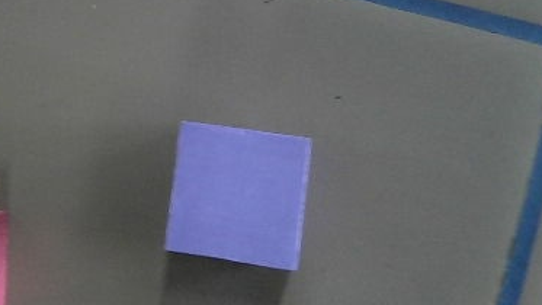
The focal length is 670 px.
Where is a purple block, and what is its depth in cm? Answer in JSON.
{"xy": [239, 179], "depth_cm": 30.3}
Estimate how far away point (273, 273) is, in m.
0.357
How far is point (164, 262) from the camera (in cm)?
36.5
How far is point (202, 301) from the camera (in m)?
0.361
